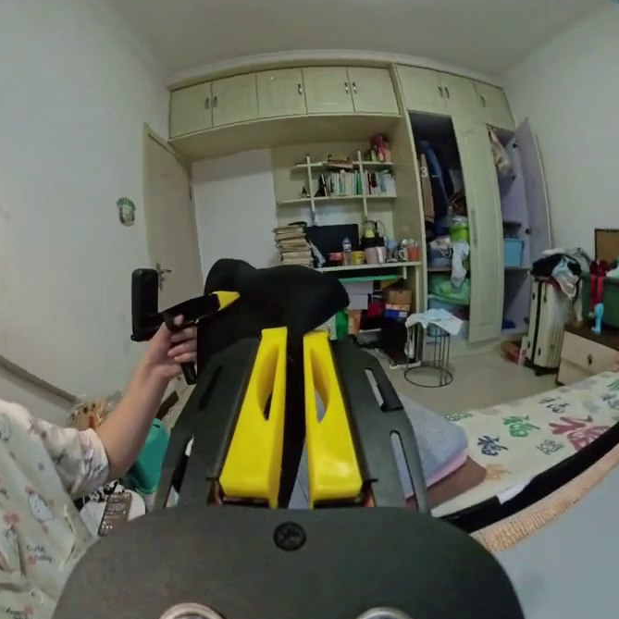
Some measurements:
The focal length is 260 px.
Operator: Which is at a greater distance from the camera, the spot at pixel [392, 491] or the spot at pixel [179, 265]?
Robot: The spot at pixel [179, 265] is the farther one.
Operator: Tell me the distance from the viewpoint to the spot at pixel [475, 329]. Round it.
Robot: Close to 2.3 m.
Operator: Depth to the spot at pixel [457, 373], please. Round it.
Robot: 2.1 m.
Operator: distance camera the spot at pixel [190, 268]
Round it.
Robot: The depth is 2.5 m.
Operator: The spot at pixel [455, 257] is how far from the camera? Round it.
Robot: I'd say 2.2 m.
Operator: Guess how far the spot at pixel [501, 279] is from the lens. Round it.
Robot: Around 2.2 m.
